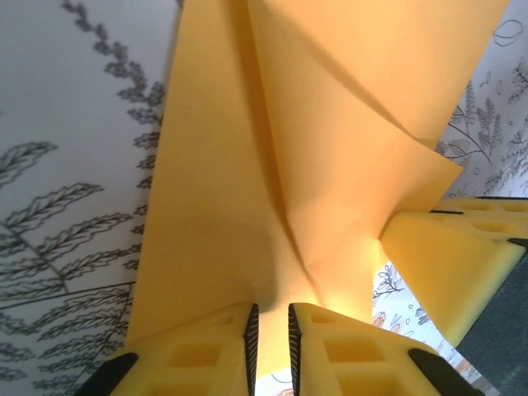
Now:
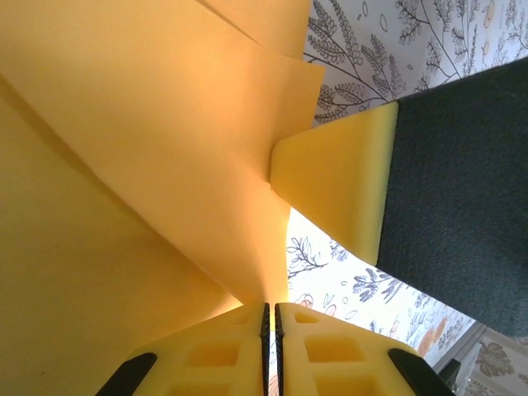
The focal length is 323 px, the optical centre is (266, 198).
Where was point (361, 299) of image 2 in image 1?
[419, 322]
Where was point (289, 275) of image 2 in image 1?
[374, 295]
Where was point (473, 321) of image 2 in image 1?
hidden
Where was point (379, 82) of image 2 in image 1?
[482, 138]
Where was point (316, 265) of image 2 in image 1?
[395, 289]
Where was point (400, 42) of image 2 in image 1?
[508, 102]
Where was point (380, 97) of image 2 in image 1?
[480, 150]
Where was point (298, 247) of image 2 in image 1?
[387, 272]
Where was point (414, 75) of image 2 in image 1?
[512, 130]
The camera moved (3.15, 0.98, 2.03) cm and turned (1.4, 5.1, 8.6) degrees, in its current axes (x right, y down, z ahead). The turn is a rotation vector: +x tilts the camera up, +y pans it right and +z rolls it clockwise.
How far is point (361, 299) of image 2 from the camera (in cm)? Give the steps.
Same point in image 1: (419, 322)
Lens distortion: small
Without the rotation = (419, 322) rotated by (-1.4, -5.1, -8.6) degrees = (403, 305)
Shift in x = 403 - 361 = 42 px
Pixels from centre = 403 - 266 = 137 px
Depth = (focal length * move right - pixels from centre * move ahead) / shift = (323 * 3.15 - 137 * 2.03) / 42 = (1017.45 - 278.11) / 42 = 739.34 / 42 = 17.6 cm
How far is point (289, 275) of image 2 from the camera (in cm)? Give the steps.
Same point in image 1: (374, 295)
Lens distortion: small
Without the rotation = (374, 295) rotated by (-1.4, -5.1, -8.6) degrees = (357, 286)
Shift in x = 357 - 289 = 68 px
Pixels from centre = 357 - 266 = 91 px
Depth = (focal length * move right - pixels from centre * move ahead) / shift = (323 * 3.15 - 91 * 2.03) / 68 = (1017.45 - 184.73) / 68 = 832.72 / 68 = 12.2 cm
